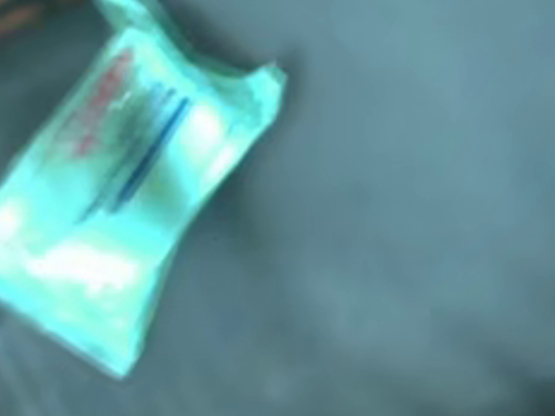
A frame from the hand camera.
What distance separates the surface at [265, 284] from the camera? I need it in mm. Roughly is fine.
315 millimetres.
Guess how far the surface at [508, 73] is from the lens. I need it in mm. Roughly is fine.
310 millimetres.
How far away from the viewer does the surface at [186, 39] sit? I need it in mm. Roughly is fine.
306 millimetres.
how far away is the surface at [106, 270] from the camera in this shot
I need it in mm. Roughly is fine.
293 millimetres.
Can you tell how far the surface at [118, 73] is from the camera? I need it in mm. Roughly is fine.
283 millimetres.
